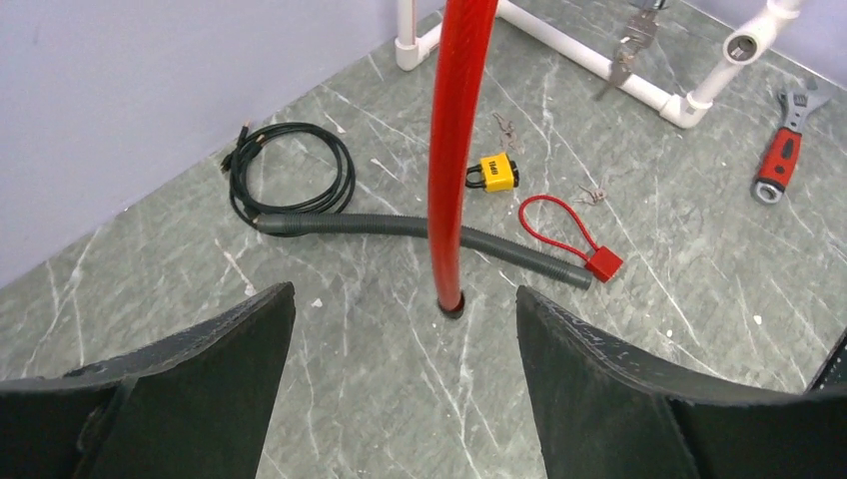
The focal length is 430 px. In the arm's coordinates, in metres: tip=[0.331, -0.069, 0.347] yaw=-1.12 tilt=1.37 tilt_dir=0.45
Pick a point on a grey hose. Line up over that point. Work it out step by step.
Grey hose: at (390, 225)
Where the gripper would land: (424, 409)
Error right in the picture ~ -0.041 m
Error up in the picture ~ 0.204 m
Picture right, in the arm's axes = (cos(yaw), sin(yaw)) = (cos(-1.12), sin(-1.12)) = (0.436, -0.900)
Picture up, in the arm's axes = (-sin(yaw), cos(yaw)) = (0.900, 0.436)
Move = error right * picture right + error up * picture up = -0.041 * (0.436, -0.900) + 0.204 * (0.900, 0.436) = (0.166, 0.126) m
Goal = tip + move = (0.331, -0.069) + (0.166, 0.126) = (0.497, 0.057) m
Distance to move = sqrt(0.166**2 + 0.126**2) = 0.208 m
Lined up to begin with (within 0.02 m)? 0.208 >= 0.02, so no
